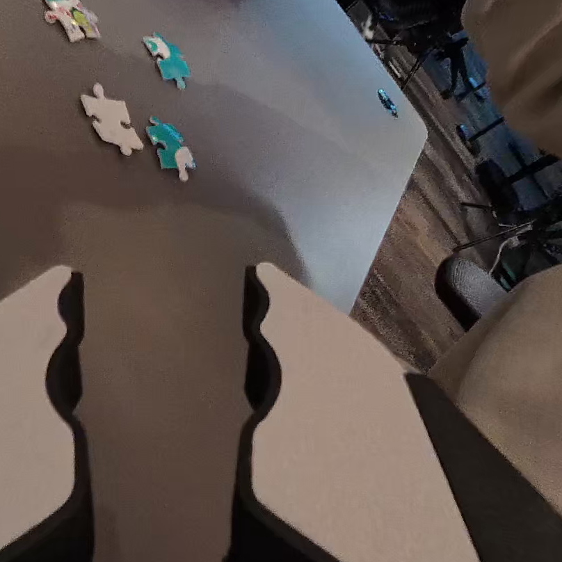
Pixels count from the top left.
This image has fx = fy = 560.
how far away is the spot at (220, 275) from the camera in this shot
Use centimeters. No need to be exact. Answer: Roughly 29 cm.
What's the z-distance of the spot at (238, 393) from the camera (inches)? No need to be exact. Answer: Roughly 10 in from the viewpoint.
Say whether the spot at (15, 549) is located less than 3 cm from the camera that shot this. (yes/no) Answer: No.
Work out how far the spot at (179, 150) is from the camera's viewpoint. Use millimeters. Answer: Roughly 303 mm.
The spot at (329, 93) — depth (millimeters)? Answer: 528 mm from the camera.
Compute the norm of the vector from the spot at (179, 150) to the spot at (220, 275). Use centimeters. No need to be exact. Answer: approx 7 cm
